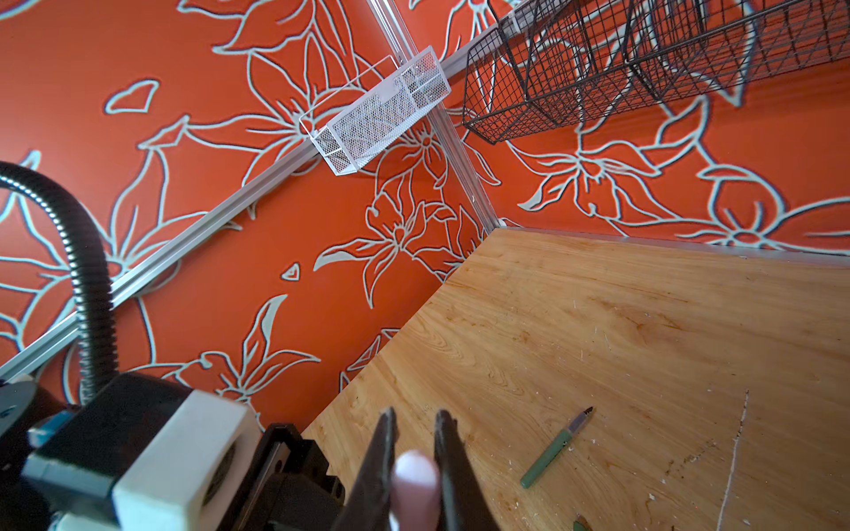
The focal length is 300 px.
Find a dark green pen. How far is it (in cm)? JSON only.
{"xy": [580, 421], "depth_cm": 36.3}
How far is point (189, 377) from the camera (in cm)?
56.9
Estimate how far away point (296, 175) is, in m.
0.614
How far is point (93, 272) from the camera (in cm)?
12.4
